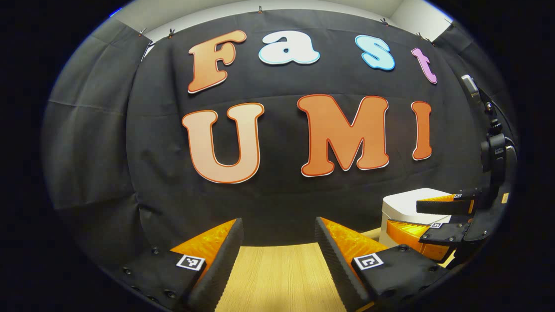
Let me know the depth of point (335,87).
That's 0.493 meters.
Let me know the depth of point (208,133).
That's 0.518 meters.
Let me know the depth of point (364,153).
That's 0.511 meters.
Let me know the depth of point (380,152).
That's 0.509 meters.
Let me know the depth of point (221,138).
That's 0.520 meters.
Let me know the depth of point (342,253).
That's 0.080 meters.
